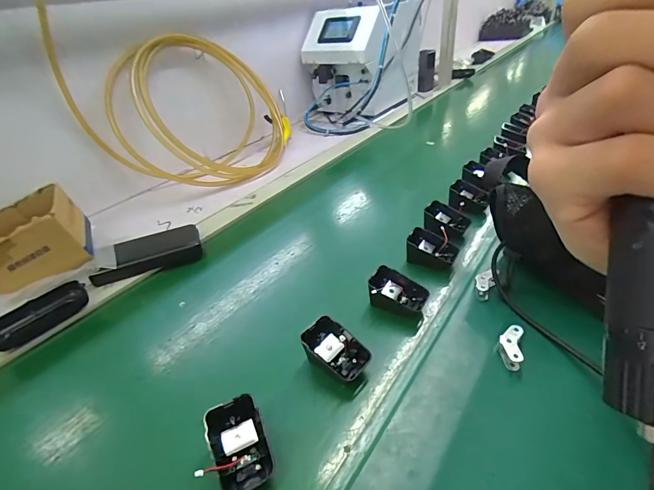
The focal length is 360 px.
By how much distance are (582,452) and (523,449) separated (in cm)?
4.7

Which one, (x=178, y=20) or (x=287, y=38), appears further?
(x=287, y=38)

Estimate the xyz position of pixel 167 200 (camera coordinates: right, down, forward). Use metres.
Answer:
(-0.331, -0.094, 0.746)

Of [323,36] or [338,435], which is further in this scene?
[323,36]

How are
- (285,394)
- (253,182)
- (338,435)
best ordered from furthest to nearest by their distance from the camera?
(253,182), (285,394), (338,435)

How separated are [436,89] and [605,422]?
1239 mm

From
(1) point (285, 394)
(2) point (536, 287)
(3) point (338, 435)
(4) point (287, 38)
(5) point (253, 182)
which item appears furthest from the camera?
(4) point (287, 38)

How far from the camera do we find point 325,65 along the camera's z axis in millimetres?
1012

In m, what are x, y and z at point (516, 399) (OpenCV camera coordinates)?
(0.177, 0.144, 0.335)

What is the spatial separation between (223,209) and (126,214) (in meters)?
0.175

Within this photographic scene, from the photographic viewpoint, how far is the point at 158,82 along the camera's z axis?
795 millimetres

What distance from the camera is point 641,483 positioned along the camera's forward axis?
0.895ft

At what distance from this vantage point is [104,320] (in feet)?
1.675

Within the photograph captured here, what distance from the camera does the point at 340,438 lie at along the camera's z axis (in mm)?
319

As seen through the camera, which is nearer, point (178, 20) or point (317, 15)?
point (178, 20)

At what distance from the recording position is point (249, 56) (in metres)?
1.158

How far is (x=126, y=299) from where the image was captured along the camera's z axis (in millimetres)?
525

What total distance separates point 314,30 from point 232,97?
0.330 m

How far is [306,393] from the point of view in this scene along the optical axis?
1.180 ft

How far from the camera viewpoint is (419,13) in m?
1.108

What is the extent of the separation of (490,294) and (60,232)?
1.886 feet

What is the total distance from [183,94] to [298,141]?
12.23 inches

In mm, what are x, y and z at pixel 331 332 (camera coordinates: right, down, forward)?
(4, 93, 384)
